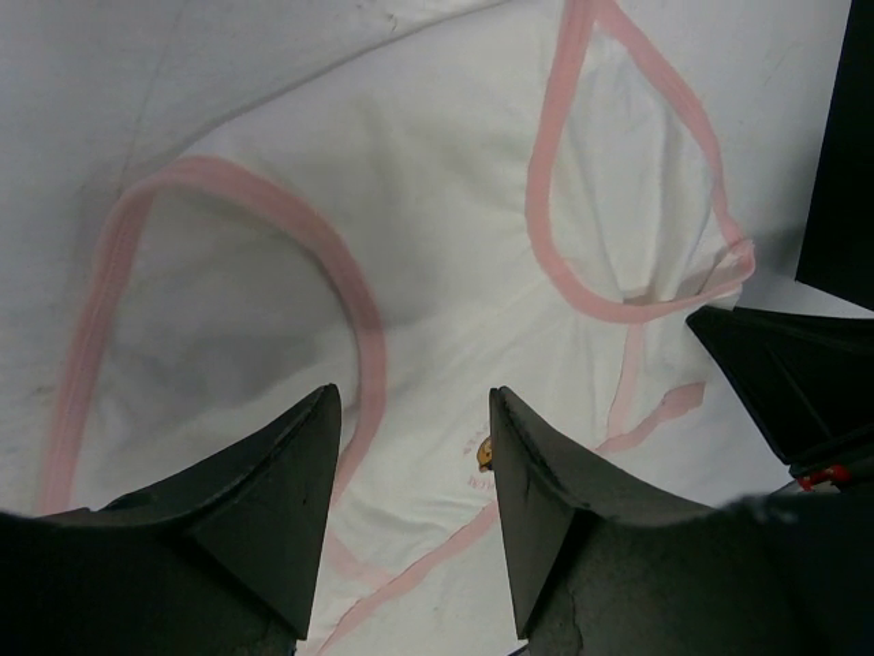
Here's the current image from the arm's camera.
Work out how far left or right the pink edging @ (213, 176) is from the claw. Answer in cm. No need to be exact. Answer: Looks like 5 centimetres to the left.
What's the z-distance of the pink edging @ (213, 176) from the camera, in cm? No need to be exact. Answer: Somewhere near 12 centimetres.
